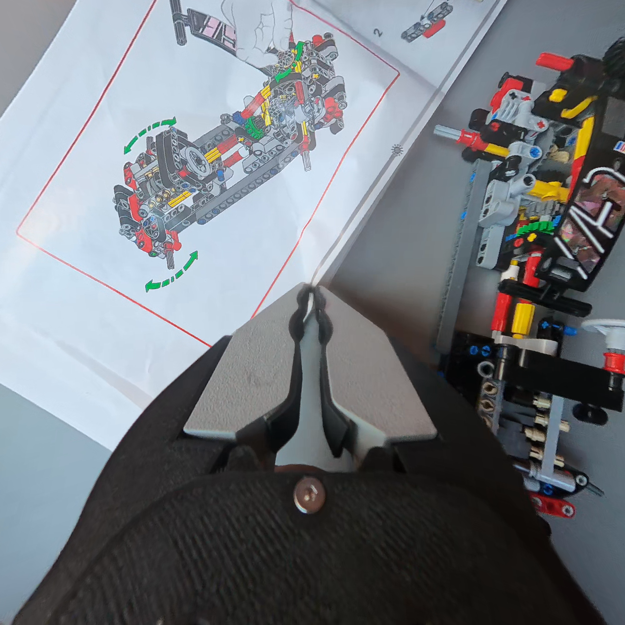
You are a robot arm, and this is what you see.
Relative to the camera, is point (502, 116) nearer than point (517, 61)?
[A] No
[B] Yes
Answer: B
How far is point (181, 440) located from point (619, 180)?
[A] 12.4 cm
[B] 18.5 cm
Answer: B
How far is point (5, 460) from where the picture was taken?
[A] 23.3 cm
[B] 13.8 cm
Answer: B
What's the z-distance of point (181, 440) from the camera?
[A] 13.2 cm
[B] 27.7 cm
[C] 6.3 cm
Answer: C
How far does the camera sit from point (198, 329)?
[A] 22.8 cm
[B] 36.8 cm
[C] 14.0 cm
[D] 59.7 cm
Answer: C
